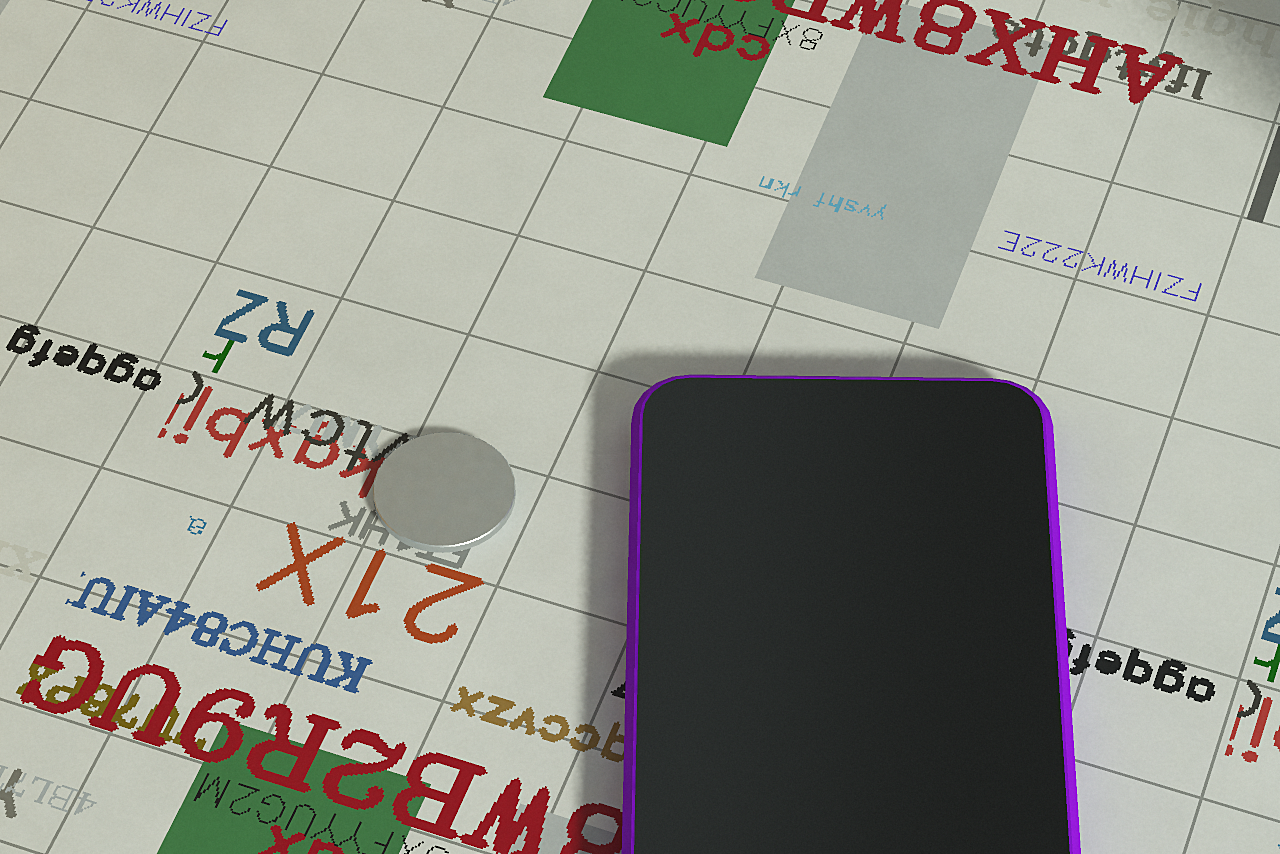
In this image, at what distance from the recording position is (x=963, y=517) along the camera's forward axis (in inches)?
24.39

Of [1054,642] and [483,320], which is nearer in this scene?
[1054,642]

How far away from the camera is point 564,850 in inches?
23.22

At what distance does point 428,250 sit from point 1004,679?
0.139 meters

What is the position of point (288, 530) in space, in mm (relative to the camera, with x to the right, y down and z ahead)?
(-60, 18, 628)

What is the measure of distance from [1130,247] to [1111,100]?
0.118 feet

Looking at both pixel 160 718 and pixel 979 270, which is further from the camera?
pixel 979 270

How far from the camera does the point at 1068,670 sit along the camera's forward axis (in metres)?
0.603

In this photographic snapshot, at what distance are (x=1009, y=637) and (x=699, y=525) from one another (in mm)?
56

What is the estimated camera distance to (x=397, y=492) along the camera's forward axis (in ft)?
2.068

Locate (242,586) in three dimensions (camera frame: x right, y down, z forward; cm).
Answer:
(-6.7, 2.7, 62.1)

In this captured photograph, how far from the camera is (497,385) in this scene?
64.7 centimetres

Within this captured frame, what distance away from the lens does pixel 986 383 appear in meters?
0.637

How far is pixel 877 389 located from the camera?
0.636 metres

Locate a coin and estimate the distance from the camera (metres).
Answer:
(444, 492), 0.630 metres

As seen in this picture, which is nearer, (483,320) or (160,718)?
(160,718)

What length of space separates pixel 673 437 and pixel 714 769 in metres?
0.067

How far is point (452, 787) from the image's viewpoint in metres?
0.597
